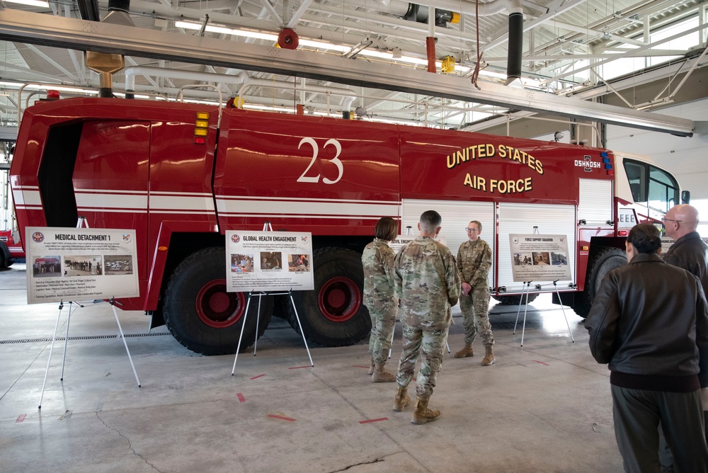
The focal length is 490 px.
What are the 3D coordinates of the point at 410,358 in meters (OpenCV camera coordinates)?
(0.52, 1.12, 4.51)

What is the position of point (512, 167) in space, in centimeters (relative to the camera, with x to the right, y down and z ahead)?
(265, -115, 820)

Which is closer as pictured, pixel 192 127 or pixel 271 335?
pixel 192 127

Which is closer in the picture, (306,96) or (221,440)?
(221,440)

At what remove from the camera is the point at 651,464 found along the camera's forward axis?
8.76 ft

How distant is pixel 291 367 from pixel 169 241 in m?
2.23

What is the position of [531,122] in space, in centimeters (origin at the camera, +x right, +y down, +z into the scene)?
(751, -484, 2086)

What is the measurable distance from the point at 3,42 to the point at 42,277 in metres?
13.8

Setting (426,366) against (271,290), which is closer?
(426,366)

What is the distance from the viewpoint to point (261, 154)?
657cm

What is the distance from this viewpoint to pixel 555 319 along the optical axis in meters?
9.73

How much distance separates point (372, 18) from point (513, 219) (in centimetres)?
622

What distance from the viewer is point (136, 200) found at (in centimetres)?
614

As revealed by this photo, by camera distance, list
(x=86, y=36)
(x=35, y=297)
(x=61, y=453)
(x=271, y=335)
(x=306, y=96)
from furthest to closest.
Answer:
(x=306, y=96), (x=271, y=335), (x=86, y=36), (x=35, y=297), (x=61, y=453)

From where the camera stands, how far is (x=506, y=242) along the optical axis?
26.9ft

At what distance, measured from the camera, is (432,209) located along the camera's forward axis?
300 inches

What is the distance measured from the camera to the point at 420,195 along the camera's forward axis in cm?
748

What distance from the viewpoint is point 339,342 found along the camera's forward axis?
712 cm

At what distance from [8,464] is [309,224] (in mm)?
4214

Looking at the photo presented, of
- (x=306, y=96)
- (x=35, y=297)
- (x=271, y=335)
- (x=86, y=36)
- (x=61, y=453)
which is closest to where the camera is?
(x=61, y=453)

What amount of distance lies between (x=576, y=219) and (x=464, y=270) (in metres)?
3.33

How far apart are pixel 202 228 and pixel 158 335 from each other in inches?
104

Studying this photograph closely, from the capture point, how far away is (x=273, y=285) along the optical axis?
6.08m
